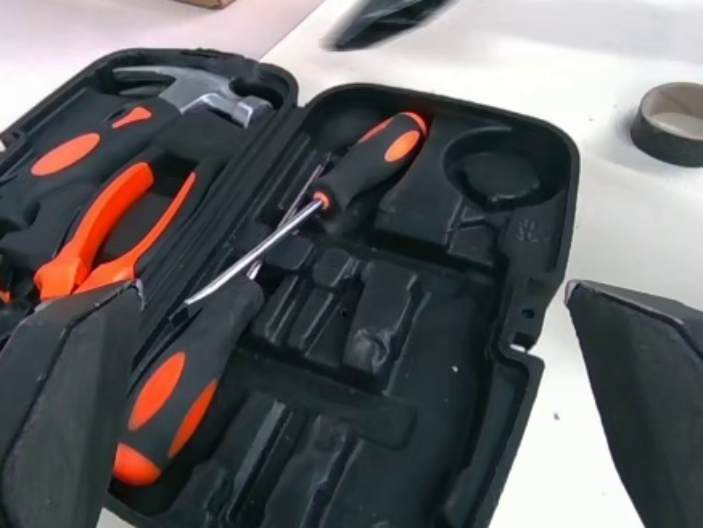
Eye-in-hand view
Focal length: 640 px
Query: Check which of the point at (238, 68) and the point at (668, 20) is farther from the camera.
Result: point at (668, 20)
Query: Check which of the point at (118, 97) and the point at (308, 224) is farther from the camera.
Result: point at (118, 97)
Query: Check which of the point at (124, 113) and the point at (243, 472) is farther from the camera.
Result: point at (124, 113)
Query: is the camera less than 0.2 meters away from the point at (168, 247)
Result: No.
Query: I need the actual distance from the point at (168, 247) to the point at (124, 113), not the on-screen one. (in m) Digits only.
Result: 0.106
